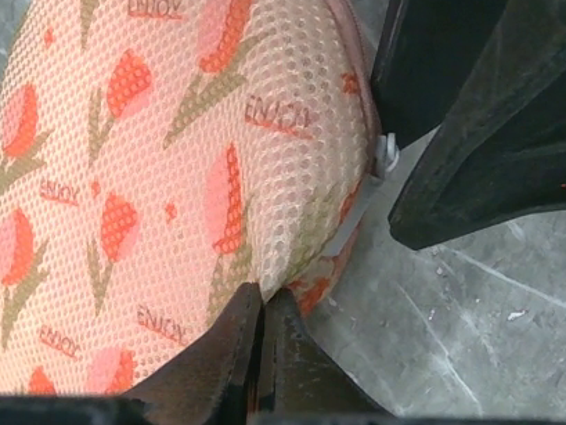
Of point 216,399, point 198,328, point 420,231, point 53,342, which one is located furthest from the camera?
point 53,342

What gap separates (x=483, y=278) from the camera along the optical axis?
0.226 meters

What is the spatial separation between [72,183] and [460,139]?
13.8cm

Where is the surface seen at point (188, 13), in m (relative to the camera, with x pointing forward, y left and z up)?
(0.165, 0.026, 0.054)

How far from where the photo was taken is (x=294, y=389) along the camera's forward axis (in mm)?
82

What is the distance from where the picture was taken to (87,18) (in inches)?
7.44

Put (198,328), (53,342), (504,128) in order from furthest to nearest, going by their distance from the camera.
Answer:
(53,342) → (198,328) → (504,128)

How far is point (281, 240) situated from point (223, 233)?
2.9 cm

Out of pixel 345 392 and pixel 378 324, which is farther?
pixel 378 324

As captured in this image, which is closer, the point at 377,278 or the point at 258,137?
the point at 258,137

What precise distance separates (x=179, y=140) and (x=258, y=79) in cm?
3.5

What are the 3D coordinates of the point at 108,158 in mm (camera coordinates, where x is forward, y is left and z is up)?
(188, 54, 17)

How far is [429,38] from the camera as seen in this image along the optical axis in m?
0.133

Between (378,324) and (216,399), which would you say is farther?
(378,324)

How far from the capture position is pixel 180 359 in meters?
0.094

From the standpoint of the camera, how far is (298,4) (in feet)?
0.479

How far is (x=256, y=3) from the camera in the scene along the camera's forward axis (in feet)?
0.494

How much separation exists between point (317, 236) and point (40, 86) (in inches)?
4.85

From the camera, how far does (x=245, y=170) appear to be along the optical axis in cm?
14.7

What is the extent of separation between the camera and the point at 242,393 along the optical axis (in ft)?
0.273

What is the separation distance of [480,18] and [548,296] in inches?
5.08

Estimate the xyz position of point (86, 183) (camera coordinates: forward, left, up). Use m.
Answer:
(0.194, 0.063, 0.009)

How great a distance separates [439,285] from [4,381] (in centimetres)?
16.7
